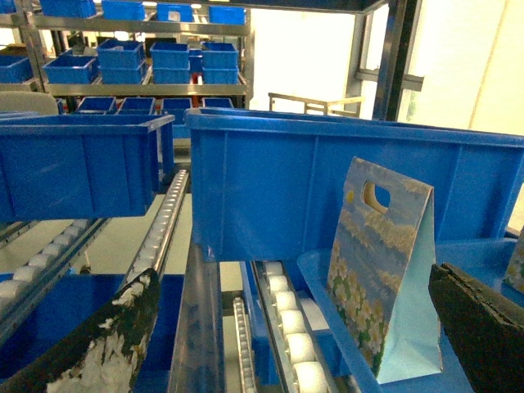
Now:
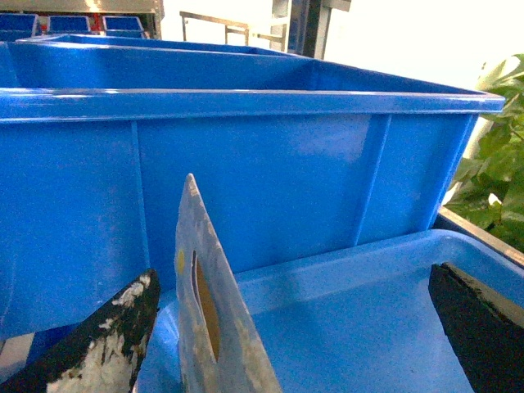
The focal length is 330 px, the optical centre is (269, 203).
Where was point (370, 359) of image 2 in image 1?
hidden
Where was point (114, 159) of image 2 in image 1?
[303, 157]
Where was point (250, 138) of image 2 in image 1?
[374, 153]
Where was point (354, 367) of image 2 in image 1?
hidden
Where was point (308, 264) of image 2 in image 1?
hidden
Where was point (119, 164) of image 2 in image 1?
[305, 160]
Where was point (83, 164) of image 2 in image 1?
[288, 159]
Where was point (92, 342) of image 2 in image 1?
on the gripper
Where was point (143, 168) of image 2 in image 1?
[316, 164]
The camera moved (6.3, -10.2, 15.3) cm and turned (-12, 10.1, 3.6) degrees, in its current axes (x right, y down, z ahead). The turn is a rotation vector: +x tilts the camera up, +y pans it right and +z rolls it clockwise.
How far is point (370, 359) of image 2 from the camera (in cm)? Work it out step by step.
Same point in image 1: hidden, so can't triangulate
Depth ≈ 25.3 cm
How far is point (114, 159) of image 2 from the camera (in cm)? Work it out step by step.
Same point in image 1: (303, 157)
Lens distortion: small
Without the rotation = (303, 157) rotated by (12, -10.1, -3.6) degrees = (239, 83)
Disparity in x = 239 - 114 = 125 px
Pixels from centre = 239 - 269 = -30 px
Depth = (focal length * move right - pixels from centre * move ahead) / disparity = (330 * 6.3 - (-30) * 15.3) / 125 = (2079 - (-459)) / 125 = 2538 / 125 = 20.3 cm
